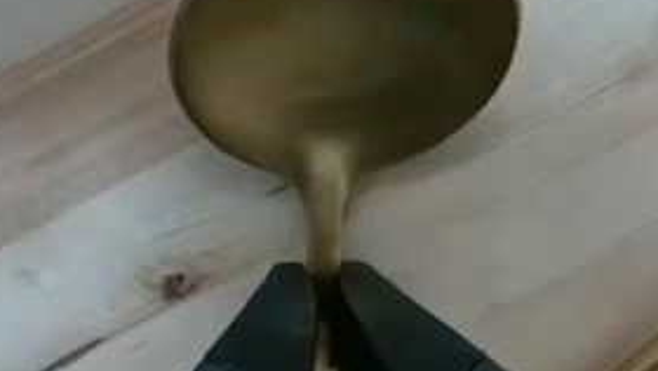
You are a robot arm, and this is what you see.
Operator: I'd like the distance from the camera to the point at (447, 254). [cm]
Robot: 10.6 cm.
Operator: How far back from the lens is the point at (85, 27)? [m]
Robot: 0.088 m.
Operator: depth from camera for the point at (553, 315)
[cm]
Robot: 11.2 cm.
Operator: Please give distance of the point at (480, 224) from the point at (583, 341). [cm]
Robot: 2.6 cm.
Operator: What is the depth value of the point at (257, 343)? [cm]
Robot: 7.8 cm.
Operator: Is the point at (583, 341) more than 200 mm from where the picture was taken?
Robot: No.
